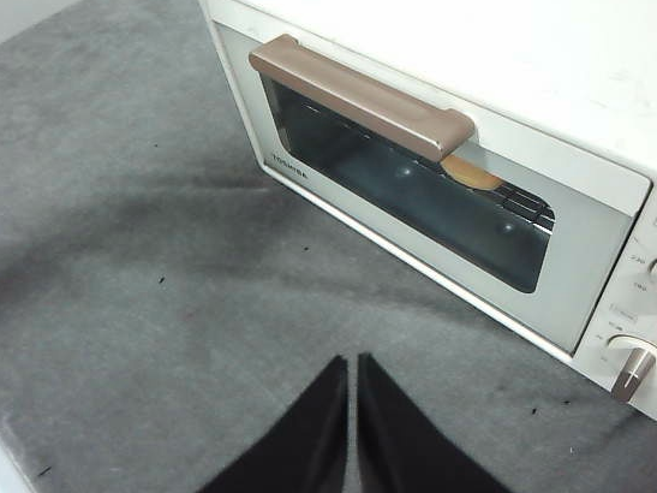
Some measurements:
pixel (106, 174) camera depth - 56.0 cm
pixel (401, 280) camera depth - 43.0 cm
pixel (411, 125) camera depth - 25.2 cm
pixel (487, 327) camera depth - 39.5 cm
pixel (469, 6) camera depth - 27.8 cm
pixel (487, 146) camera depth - 25.8 cm
